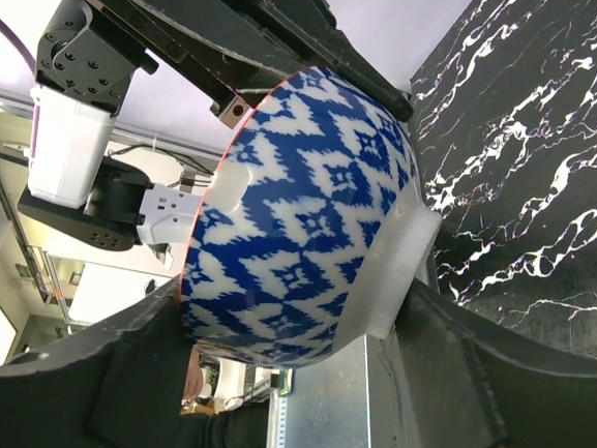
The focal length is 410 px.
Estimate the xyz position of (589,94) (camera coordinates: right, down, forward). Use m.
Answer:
(0.247, -0.110, 0.339)

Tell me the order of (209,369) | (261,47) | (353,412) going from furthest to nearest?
(209,369) > (353,412) > (261,47)

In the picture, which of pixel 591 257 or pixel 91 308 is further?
pixel 91 308

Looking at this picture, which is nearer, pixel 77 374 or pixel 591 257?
pixel 77 374

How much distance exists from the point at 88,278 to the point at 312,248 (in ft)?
10.17

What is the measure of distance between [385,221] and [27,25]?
0.76 meters

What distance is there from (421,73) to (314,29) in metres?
0.54

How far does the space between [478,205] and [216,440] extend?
3.207 feet

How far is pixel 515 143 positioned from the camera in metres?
0.41

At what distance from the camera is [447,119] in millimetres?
528

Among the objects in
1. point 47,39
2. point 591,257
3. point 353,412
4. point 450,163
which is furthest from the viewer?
point 353,412

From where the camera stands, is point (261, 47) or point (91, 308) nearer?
point (261, 47)

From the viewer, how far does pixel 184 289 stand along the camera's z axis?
0.370 feet

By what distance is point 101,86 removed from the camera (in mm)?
273

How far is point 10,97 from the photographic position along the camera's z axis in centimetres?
75.5

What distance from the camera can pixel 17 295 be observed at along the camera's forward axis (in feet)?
14.46

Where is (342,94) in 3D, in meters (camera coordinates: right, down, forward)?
(0.014, -0.040, 0.124)

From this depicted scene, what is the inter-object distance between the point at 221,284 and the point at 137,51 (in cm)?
20.7

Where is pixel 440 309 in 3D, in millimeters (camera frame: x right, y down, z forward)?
(35, 21, 100)

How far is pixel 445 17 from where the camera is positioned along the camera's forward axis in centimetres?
57.2

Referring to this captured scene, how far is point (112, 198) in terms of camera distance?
0.46 meters

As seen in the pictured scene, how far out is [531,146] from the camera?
386 mm

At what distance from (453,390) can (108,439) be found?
65mm
